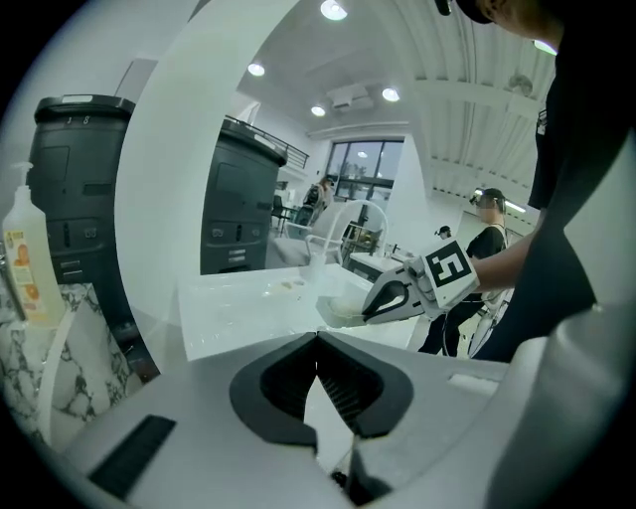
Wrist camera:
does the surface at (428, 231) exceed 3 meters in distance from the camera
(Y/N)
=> Y
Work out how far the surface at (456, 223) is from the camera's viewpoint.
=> The surface at (456, 223) sits about 3.36 meters away.
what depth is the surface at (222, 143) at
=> The surface at (222, 143) sits about 0.47 meters away.
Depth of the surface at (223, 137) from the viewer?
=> The camera is 0.45 meters from the surface at (223, 137).
